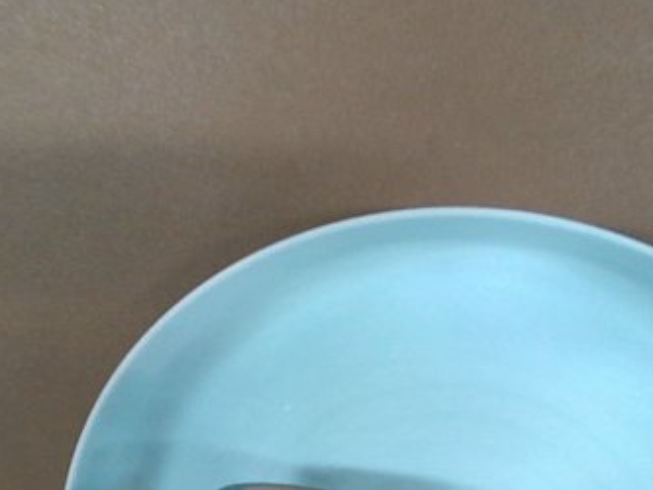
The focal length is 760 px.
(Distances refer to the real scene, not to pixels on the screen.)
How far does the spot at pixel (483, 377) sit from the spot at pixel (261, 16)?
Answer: 9.0 centimeters.
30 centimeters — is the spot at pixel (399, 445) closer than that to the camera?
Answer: Yes.
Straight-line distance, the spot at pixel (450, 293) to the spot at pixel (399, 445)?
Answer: 3.7 centimeters.
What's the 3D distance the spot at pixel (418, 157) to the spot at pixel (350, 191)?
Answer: 1.6 centimeters.
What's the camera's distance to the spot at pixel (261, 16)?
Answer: 16.7 centimeters.
